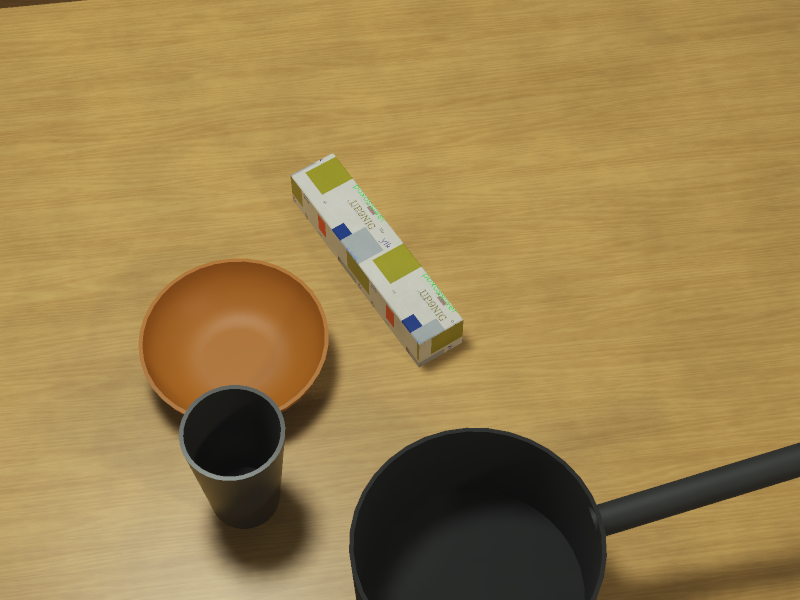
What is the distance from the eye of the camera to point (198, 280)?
4.054 feet

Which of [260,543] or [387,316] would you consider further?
[387,316]

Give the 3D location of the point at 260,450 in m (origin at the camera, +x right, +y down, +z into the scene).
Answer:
(-0.101, 0.109, 1.157)

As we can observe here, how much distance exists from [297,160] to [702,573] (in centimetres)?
47.3

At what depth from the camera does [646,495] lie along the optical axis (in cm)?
106.5

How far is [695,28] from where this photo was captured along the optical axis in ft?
4.602

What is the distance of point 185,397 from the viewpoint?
1.202 metres

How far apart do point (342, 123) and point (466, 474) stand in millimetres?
353

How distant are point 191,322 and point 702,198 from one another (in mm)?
428

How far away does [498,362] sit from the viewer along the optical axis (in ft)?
4.040

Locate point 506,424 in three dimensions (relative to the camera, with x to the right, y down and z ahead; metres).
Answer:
(0.080, 0.094, 1.204)

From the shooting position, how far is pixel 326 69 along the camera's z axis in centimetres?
138.0

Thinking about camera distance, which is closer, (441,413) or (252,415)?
(252,415)

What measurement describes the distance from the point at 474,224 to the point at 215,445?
29.7cm

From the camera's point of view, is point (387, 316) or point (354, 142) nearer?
point (387, 316)

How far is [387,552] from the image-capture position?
45.16 inches

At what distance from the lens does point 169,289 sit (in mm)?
1222
